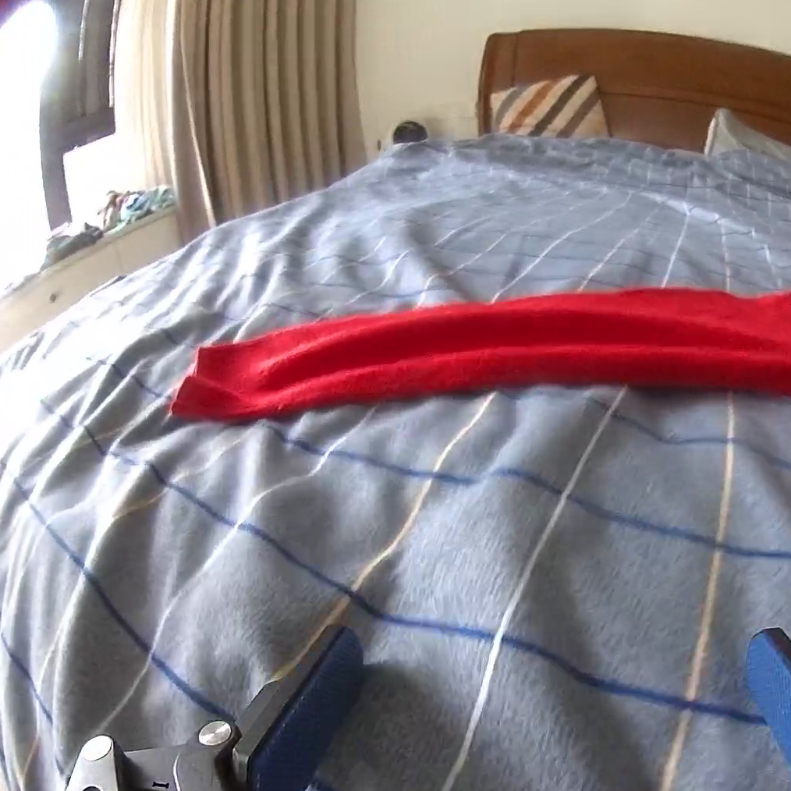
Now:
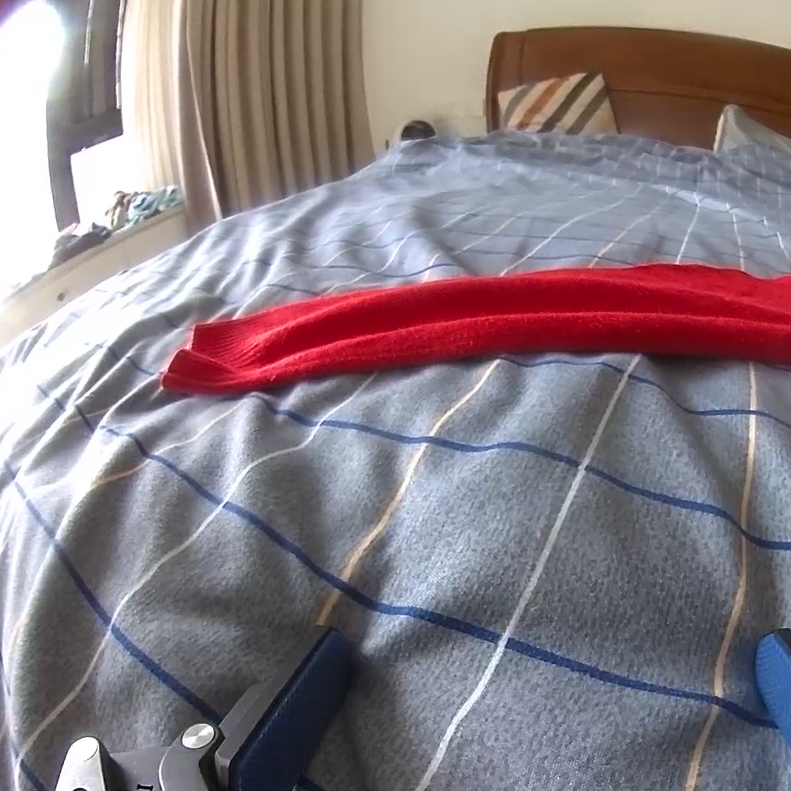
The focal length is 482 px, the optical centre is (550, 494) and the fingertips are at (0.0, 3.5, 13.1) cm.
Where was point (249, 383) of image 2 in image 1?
[258, 411]
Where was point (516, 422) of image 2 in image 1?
[509, 452]
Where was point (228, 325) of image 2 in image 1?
[232, 349]
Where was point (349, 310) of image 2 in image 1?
[352, 339]
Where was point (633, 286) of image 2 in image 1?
[620, 315]
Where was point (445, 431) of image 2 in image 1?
[447, 466]
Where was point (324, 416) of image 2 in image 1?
[332, 446]
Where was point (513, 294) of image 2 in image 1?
[508, 324]
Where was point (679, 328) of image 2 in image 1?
[664, 359]
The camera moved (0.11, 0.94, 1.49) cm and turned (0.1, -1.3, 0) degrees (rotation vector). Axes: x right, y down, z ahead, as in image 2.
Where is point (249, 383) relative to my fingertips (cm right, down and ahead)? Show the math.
Same point in image 1: (258, 411)
Lens distortion: too large to triangulate
Depth by eye ≈ 16.9 cm
Right of the camera ≈ -12.5 cm
Down from the camera ≈ -4.6 cm
From the fingertips = (right, down, depth) − fingertips = (-12.5, -4.6, 16.9) − (0.0, 3.5, 13.1) = (-12.5, -8.1, 3.8) cm
Between the fingers? no
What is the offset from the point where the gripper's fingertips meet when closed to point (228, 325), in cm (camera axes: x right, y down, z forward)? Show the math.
Same point in image 1: (232, 349)
Lens distortion: too large to triangulate
Depth by eye ≈ 19.8 cm
Right of the camera ≈ -16.7 cm
Down from the camera ≈ -8.7 cm
From the fingertips = (right, down, depth) − fingertips = (-16.7, -8.7, 19.8) − (0.0, 3.5, 13.1) = (-16.7, -12.2, 6.7) cm
Between the fingers? no
